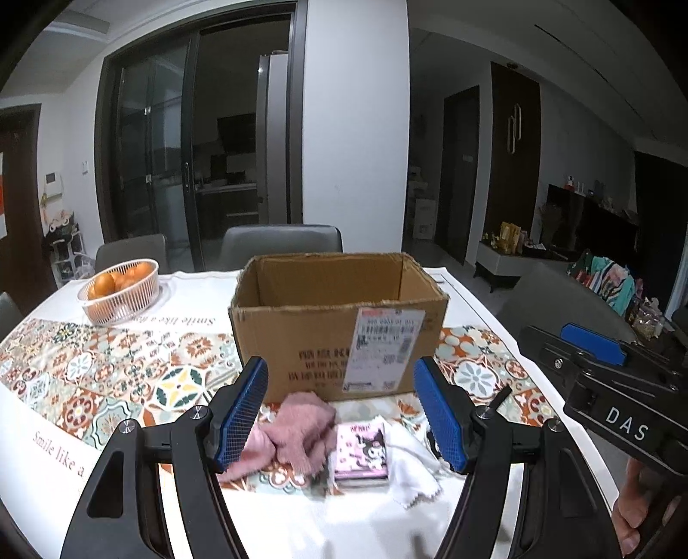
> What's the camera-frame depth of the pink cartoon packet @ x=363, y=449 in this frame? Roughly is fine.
Roughly 0.23 m.
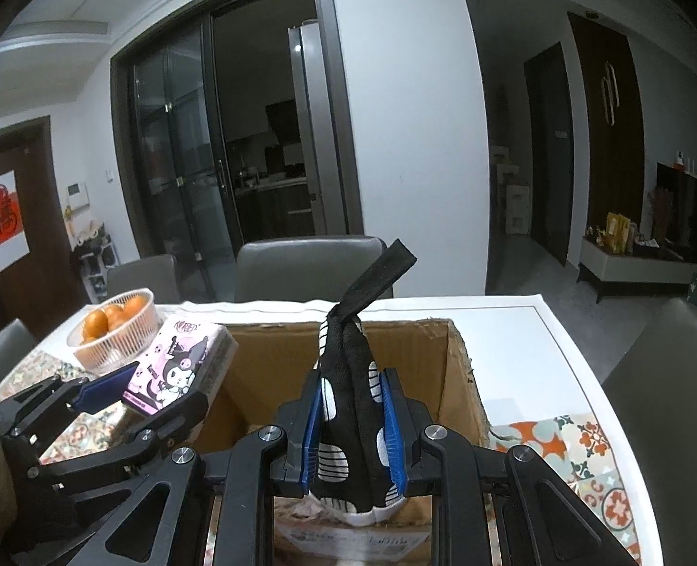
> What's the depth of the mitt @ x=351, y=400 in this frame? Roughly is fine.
Roughly 0.10 m.
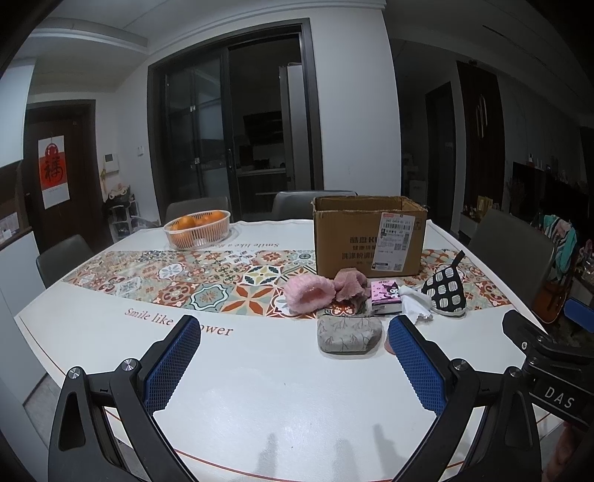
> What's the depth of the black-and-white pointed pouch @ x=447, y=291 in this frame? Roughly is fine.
Roughly 0.33 m.
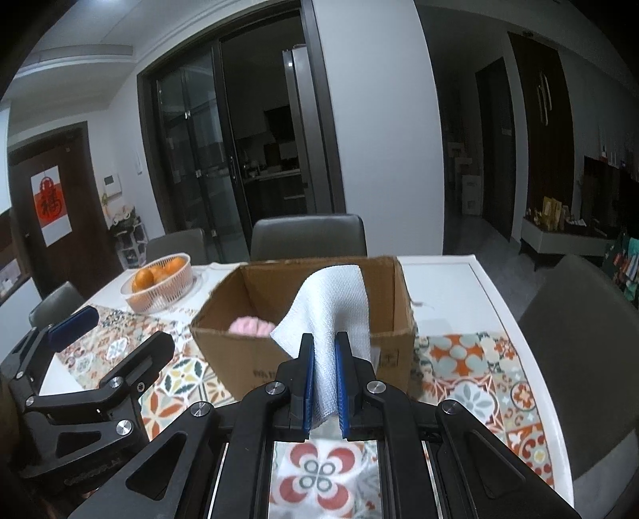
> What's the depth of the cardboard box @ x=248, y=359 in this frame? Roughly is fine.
Roughly 0.23 m.
